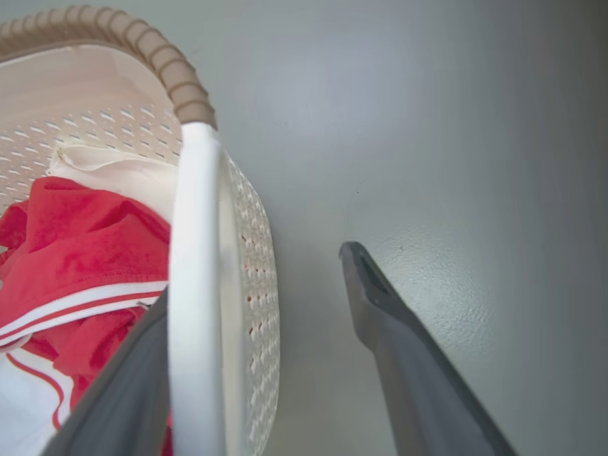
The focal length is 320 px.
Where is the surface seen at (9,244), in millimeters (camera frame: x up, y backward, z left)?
(-13, -215, 226)

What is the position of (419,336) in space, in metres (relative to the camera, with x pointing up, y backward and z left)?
(-0.024, -0.075, -0.026)

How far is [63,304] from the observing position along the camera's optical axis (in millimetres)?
155

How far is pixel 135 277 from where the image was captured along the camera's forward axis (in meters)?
0.164

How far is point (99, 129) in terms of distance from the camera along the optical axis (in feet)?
0.599

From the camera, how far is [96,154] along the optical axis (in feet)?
0.625

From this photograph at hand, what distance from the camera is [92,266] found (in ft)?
0.530

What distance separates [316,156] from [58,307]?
178mm

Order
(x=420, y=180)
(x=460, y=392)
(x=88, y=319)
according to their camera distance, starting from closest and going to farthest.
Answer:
(x=460, y=392) < (x=88, y=319) < (x=420, y=180)

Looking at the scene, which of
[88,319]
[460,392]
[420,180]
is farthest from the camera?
[420,180]

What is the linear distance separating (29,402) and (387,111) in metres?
0.285

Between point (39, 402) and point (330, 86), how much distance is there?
0.877 feet

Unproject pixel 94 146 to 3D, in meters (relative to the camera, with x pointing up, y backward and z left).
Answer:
(0.054, -0.192, 0.136)

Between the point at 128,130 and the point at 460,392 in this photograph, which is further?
the point at 128,130

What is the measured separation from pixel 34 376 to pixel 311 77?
25.7 cm

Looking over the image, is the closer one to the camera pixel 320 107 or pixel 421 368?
pixel 421 368

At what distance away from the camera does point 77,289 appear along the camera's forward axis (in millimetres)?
157

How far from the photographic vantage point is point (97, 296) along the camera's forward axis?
0.157 m

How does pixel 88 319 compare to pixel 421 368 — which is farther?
pixel 88 319

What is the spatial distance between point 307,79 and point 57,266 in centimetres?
19.6

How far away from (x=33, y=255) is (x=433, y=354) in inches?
8.13

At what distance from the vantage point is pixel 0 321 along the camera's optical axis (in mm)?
162

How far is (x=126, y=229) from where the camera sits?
17.2 centimetres
